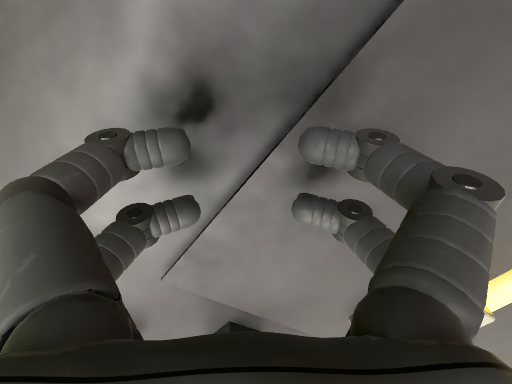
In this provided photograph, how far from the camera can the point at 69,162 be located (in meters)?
0.081

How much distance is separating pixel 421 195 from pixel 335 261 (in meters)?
0.123

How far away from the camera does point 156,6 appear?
0.101 metres

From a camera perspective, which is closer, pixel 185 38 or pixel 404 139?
pixel 185 38

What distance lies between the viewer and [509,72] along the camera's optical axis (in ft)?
0.386

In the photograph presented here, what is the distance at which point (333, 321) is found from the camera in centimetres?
23.6

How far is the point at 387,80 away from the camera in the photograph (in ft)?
0.380

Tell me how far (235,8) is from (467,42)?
3.89 inches

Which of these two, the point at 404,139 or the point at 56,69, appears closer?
the point at 56,69

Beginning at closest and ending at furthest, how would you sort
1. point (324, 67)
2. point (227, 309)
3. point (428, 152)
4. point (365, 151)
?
1. point (365, 151)
2. point (324, 67)
3. point (428, 152)
4. point (227, 309)

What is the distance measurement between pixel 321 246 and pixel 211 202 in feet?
0.265

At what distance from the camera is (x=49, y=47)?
0.349ft

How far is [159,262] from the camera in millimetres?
186

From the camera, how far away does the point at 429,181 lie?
7.6 centimetres

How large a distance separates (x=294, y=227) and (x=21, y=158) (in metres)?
0.155

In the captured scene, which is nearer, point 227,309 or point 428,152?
point 428,152

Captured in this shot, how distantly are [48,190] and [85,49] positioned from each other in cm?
7.1

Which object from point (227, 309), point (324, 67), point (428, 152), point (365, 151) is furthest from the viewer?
point (227, 309)

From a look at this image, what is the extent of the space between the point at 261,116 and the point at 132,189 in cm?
8.5

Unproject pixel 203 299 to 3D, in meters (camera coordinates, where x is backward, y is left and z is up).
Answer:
(-0.215, 0.044, -0.090)

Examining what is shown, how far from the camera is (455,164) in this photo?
145 mm

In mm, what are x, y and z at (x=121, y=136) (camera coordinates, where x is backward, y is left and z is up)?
(-97, 51, 21)

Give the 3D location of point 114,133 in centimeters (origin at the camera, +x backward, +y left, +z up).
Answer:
(-9.8, 5.4, 2.2)
